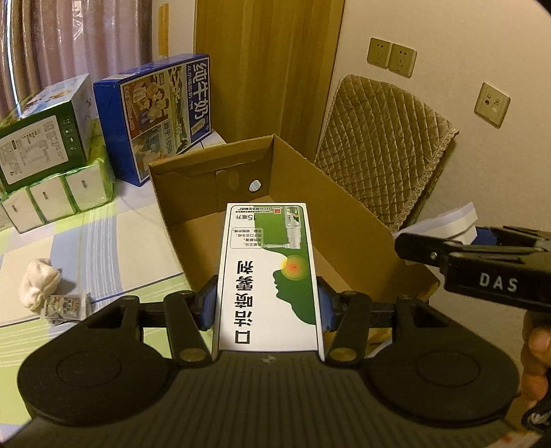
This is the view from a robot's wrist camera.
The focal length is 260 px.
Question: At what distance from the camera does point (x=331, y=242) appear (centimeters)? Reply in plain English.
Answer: In this image, the depth of point (x=331, y=242) is roughly 36.9 cm.

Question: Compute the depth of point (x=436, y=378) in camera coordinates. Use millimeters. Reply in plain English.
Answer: Looking through the camera, point (x=436, y=378) is about 43 mm away.

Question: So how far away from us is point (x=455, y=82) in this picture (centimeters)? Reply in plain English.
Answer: Along the camera's viewing axis, point (x=455, y=82) is 46.1 cm out.

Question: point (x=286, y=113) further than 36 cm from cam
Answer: Yes.

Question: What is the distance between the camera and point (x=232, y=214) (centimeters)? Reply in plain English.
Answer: Along the camera's viewing axis, point (x=232, y=214) is 16.3 cm out.

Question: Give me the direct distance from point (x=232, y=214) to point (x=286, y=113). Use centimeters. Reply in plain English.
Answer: From point (x=232, y=214) to point (x=286, y=113) it is 75.6 cm.

